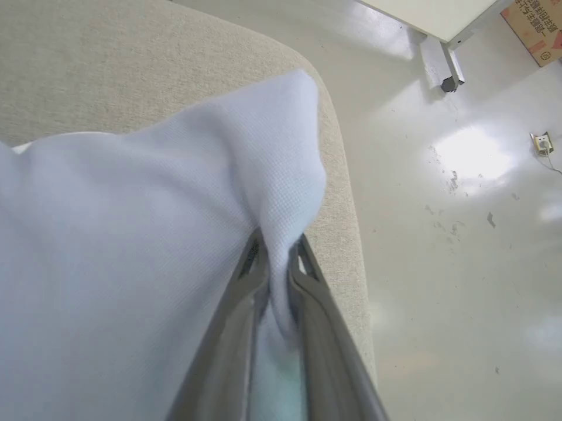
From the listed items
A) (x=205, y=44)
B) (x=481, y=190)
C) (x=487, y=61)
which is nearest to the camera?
(x=205, y=44)

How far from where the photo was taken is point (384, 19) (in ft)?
3.919

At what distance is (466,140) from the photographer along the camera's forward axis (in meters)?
1.213

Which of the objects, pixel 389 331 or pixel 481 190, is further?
pixel 481 190

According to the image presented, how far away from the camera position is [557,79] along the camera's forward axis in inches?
75.77

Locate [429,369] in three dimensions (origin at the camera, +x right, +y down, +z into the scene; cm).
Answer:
(40.1, 43.2, 79.0)

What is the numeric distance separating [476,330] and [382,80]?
915mm

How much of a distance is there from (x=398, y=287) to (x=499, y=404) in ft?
1.722

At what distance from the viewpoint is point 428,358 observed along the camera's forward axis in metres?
0.806

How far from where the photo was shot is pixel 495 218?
45.55 inches

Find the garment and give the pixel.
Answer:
[98,234]

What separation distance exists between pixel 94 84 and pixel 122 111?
0.090 feet

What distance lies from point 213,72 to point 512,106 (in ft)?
5.897

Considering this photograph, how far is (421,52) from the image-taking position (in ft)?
4.081

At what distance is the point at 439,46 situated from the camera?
133.2cm

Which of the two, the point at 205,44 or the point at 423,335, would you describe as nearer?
the point at 205,44

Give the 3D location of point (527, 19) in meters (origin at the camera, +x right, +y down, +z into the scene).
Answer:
(1.512, -1.171, 1.747)

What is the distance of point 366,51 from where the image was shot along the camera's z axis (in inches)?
42.52
